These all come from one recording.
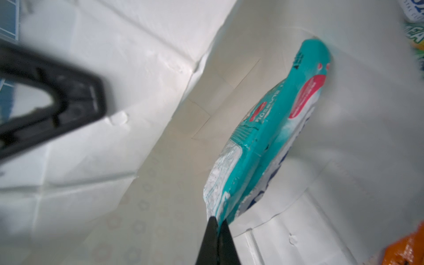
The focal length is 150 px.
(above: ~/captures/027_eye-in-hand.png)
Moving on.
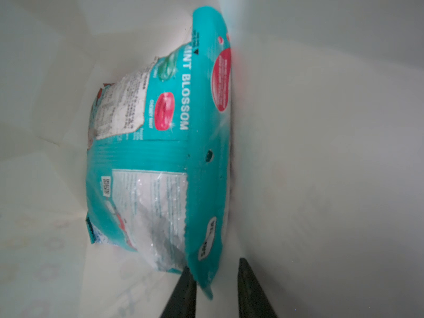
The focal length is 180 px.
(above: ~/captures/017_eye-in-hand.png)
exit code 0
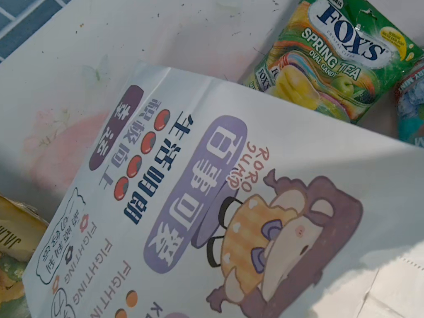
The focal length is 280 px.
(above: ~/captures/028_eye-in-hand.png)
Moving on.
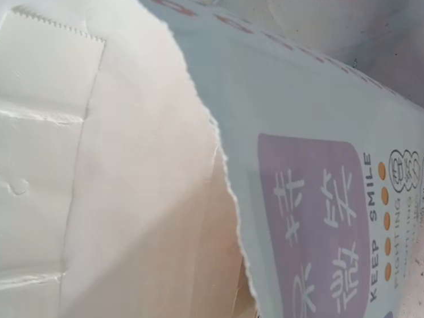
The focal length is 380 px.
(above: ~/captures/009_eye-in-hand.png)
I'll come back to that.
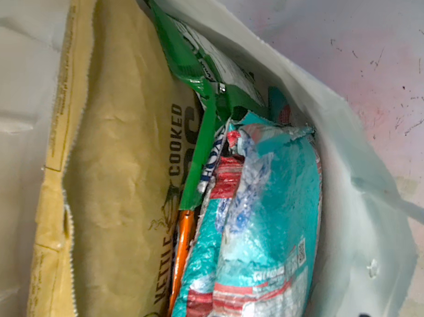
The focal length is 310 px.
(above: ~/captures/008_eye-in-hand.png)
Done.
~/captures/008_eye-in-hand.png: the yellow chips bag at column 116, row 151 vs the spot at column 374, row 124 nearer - The yellow chips bag at column 116, row 151
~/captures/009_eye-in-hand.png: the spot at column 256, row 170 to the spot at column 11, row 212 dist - 6 inches
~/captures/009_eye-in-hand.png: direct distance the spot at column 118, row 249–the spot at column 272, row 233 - 7 inches
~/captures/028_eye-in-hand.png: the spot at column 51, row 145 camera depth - 16 inches
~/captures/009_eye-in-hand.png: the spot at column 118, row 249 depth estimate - 9 inches
